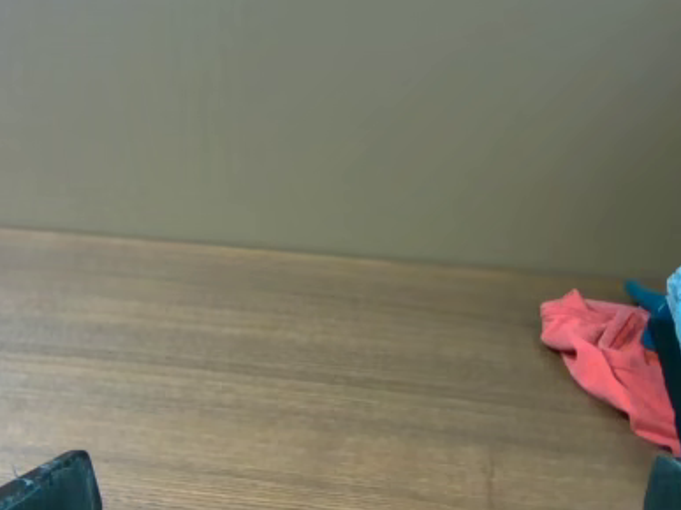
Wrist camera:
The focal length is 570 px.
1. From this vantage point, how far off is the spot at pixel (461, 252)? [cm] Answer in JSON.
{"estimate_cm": 61.7}
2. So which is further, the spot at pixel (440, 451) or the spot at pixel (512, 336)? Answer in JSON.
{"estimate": "spot at pixel (512, 336)"}
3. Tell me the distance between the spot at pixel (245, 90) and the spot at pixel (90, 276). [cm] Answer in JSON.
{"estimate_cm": 23.4}
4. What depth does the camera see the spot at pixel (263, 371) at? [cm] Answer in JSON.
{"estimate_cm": 43.6}
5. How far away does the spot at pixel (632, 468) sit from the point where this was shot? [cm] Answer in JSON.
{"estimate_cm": 34.9}
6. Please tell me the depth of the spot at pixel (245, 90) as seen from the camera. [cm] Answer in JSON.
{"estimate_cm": 56.5}
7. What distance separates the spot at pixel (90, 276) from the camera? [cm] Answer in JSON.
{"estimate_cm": 56.8}
